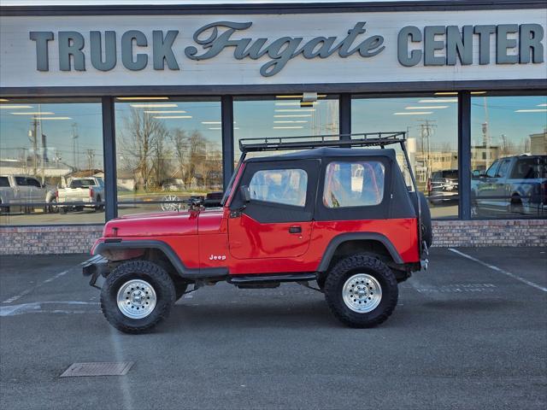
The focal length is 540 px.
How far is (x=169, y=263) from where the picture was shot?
6.70 meters

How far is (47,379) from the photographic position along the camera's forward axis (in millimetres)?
4949

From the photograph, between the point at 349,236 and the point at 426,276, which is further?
the point at 426,276

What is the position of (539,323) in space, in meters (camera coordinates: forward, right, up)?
(6.46, 3.18, -1.42)

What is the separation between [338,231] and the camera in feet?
21.2

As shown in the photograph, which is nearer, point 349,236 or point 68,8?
point 349,236

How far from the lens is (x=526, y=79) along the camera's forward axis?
11570 millimetres

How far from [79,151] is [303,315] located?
7889 millimetres

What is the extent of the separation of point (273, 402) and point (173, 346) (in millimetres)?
1861

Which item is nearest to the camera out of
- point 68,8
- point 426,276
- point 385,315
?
point 385,315

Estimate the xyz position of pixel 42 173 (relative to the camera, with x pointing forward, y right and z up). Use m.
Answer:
(12.56, -5.38, 0.73)

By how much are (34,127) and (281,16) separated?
20.5 ft

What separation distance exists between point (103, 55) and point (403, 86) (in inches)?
253

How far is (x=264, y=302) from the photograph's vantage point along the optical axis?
307 inches

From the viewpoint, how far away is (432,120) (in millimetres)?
12734

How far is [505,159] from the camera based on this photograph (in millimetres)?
12750

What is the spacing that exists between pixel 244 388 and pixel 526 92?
35.8ft

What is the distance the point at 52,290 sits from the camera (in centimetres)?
870

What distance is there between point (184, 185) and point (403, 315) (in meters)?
7.19

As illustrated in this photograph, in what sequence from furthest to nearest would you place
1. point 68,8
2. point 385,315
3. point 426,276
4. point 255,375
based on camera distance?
point 68,8
point 426,276
point 385,315
point 255,375

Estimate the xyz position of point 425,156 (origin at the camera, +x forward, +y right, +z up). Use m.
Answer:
(12.79, 3.59, 1.14)

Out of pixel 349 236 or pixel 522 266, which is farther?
pixel 522 266

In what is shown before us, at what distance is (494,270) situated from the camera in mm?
9773
